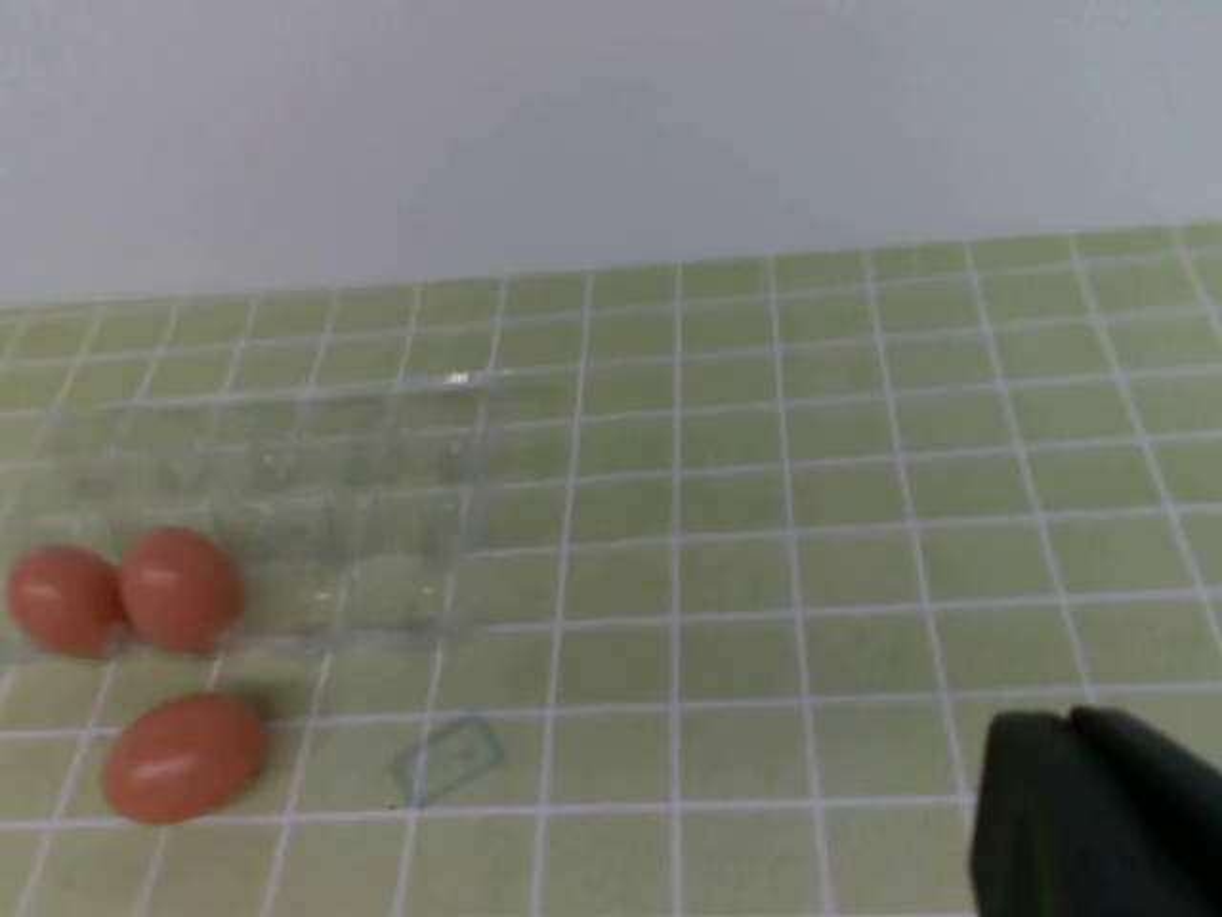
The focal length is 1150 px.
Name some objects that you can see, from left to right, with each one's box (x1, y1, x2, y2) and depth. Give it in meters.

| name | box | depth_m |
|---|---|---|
| clear plastic tray | [0, 373, 506, 653] | 0.530 |
| red egg | [8, 544, 128, 657] | 0.461 |
| red egg | [101, 693, 267, 825] | 0.415 |
| red egg | [120, 527, 244, 653] | 0.452 |

